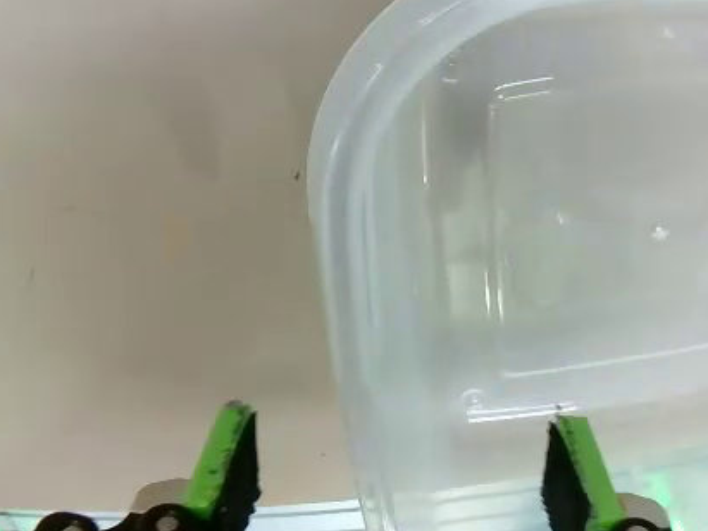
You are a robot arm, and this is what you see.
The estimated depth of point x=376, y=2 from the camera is 0.166 m.
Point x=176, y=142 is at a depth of 0.185 m.
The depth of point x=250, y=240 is 0.203 m.
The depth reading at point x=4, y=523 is 0.503 m.
